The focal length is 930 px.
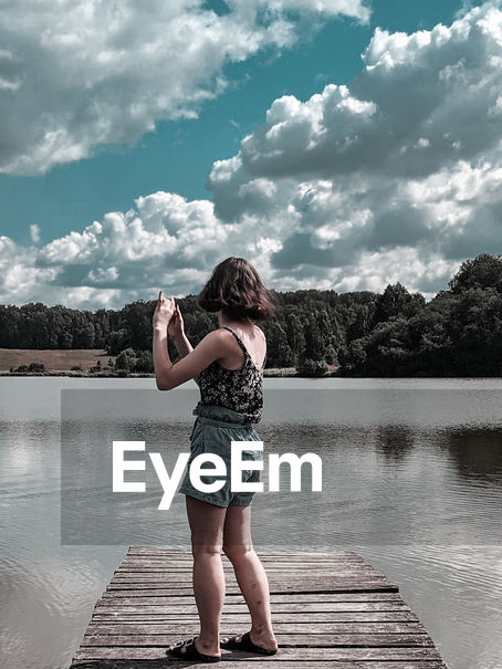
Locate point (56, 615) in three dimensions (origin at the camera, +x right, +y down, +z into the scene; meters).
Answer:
(-1.97, 2.85, 9.09)

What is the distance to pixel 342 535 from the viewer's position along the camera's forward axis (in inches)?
542

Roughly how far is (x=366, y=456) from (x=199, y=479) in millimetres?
20862

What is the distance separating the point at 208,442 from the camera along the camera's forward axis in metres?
4.83

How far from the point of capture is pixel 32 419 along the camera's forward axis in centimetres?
3912

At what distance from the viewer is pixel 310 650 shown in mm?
5268

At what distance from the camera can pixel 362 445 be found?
28322mm

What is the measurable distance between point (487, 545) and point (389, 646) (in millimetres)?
7896

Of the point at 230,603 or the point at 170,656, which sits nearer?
the point at 170,656

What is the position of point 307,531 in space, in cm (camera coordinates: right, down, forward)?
(88, 304, 1407)

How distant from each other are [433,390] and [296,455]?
49177mm

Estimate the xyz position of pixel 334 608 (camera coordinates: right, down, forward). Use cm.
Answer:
(58, 191, 628)

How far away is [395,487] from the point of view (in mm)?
19117

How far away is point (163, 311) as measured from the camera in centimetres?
491

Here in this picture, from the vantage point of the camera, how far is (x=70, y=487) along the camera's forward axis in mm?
18586

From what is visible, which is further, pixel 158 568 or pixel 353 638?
pixel 158 568

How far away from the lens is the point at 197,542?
4.81 meters

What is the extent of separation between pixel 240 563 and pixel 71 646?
3.84 meters

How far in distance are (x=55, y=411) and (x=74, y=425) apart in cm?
923

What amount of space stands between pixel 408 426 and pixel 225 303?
31897mm
